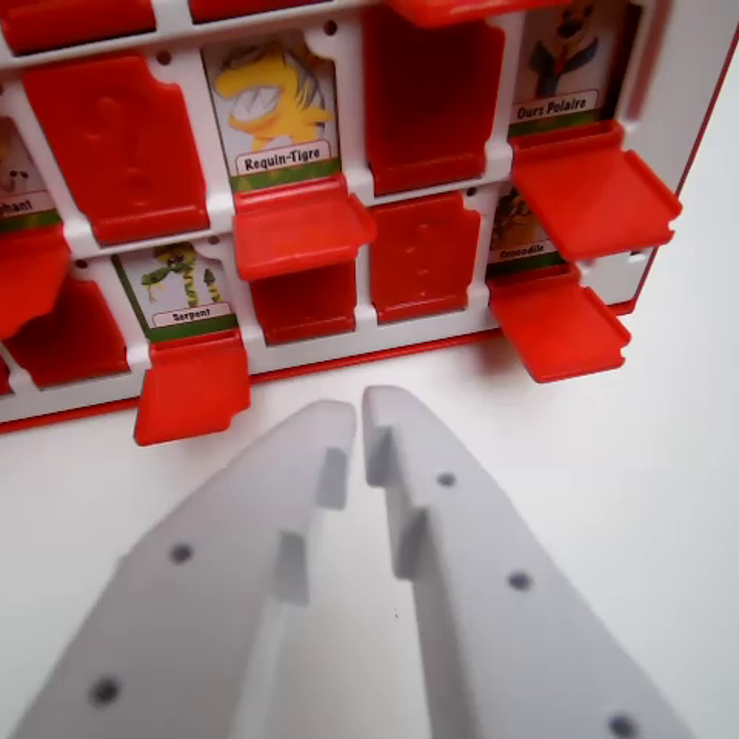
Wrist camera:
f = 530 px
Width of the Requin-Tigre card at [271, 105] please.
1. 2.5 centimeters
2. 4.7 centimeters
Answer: 1
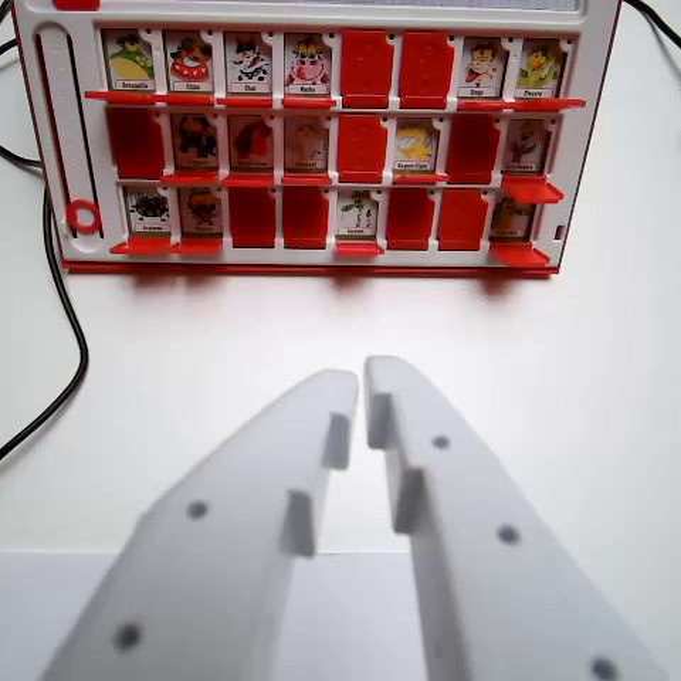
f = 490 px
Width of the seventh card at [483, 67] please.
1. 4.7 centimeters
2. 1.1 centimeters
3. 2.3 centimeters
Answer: 3
